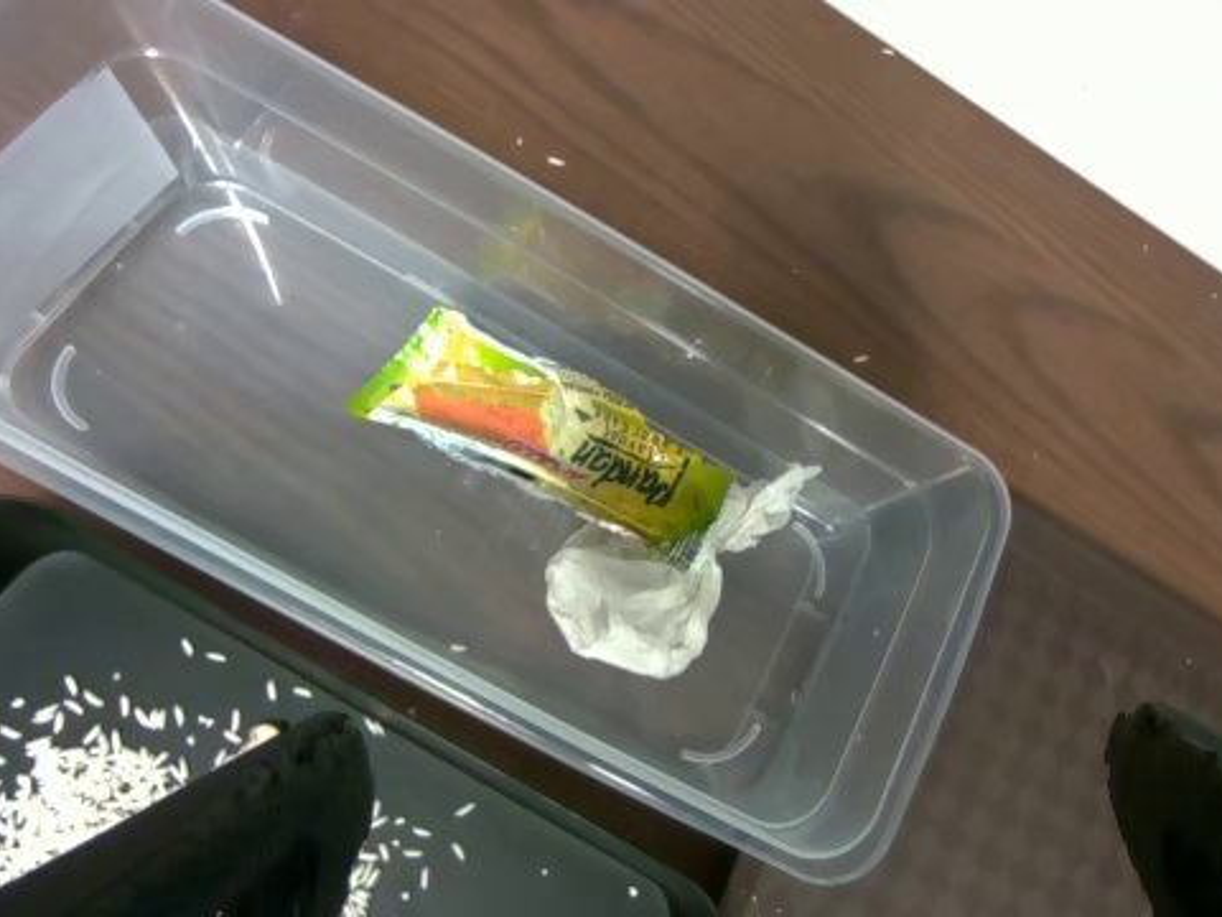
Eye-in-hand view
Tell me the move, in the camera's own directions (left/right, up/down, forward/back), that brings the white tissue at 635,607 to where the snack wrapper at 520,416 is. [millimetres] Roughly is fine. -> Left 43 mm, up 67 mm and forward 15 mm
Is the snack wrapper narrower than 100 mm or not? -> Yes
